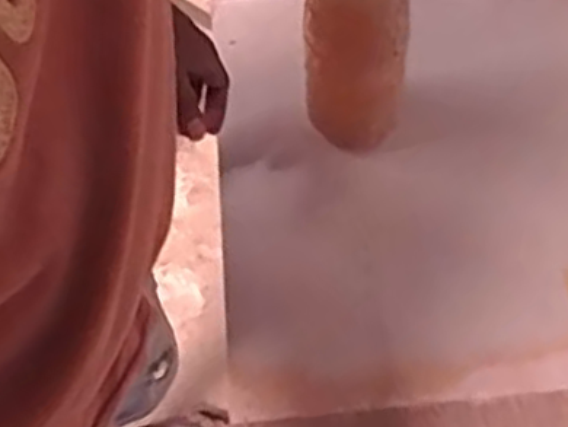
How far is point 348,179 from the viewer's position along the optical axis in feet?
2.562

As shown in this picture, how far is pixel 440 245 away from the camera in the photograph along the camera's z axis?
750 millimetres

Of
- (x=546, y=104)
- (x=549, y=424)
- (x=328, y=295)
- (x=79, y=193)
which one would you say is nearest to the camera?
(x=79, y=193)

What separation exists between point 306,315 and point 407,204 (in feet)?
0.428

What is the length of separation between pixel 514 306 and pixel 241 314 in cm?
21.4

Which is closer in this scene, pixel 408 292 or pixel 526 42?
pixel 408 292

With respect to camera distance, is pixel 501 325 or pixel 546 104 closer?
pixel 501 325

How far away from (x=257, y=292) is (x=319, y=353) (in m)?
0.073

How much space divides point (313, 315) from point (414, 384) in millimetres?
95

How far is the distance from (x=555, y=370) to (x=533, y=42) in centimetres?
35.2

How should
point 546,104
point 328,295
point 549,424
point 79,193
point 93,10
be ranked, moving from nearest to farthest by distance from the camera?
point 93,10 → point 79,193 → point 549,424 → point 328,295 → point 546,104

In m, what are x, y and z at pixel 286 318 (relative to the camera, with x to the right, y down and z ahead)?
(0.002, 0.081, 0.725)

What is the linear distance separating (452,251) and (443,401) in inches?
5.09

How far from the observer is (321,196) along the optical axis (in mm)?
773

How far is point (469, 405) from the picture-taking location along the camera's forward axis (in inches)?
26.53

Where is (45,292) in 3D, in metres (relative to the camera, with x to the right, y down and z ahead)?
(-0.097, 0.032, 0.388)

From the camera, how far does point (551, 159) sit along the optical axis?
0.806 m

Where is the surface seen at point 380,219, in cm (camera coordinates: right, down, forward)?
(8.0, 0.5, 76.2)

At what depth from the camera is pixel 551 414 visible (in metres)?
0.668

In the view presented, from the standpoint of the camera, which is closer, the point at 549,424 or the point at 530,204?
the point at 549,424

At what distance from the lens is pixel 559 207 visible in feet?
2.545

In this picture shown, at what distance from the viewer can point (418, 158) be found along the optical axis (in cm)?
80.3

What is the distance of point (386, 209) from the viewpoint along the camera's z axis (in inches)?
30.25
